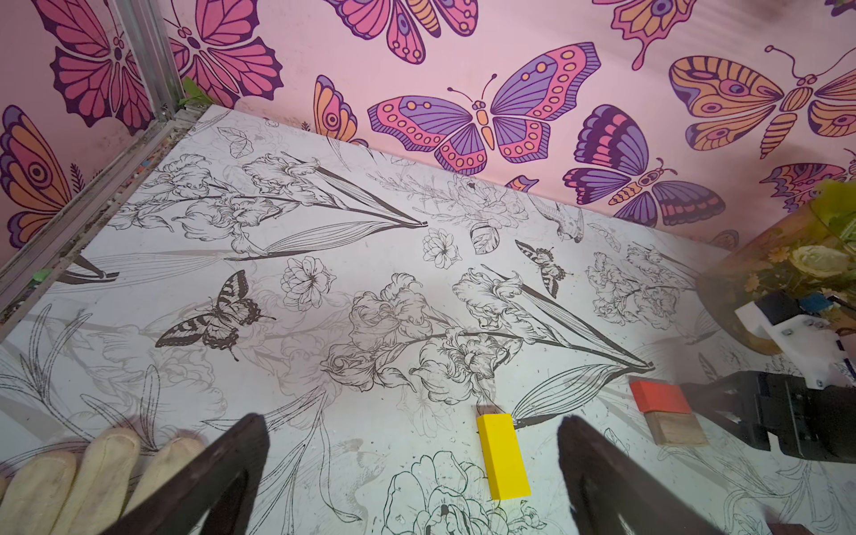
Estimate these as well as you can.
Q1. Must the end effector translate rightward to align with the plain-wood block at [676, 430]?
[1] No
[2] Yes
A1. [2] Yes

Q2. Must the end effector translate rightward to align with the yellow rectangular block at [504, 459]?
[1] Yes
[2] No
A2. [1] Yes

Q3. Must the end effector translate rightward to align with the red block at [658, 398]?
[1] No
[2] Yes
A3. [2] Yes

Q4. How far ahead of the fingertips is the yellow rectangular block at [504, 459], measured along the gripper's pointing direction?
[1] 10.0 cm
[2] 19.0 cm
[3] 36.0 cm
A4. [1] 10.0 cm

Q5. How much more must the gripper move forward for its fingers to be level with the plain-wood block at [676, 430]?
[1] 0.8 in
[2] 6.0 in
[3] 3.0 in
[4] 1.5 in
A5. [2] 6.0 in

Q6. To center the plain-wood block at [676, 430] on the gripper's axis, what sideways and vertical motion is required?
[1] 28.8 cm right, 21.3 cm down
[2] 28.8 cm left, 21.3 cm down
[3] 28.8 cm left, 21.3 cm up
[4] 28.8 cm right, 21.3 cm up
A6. [1] 28.8 cm right, 21.3 cm down

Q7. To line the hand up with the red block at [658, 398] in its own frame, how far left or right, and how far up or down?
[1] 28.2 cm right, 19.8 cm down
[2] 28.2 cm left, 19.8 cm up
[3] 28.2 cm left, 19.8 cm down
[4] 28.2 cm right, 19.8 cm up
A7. [1] 28.2 cm right, 19.8 cm down

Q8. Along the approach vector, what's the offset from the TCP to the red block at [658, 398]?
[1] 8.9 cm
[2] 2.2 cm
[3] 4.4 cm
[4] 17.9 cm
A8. [4] 17.9 cm

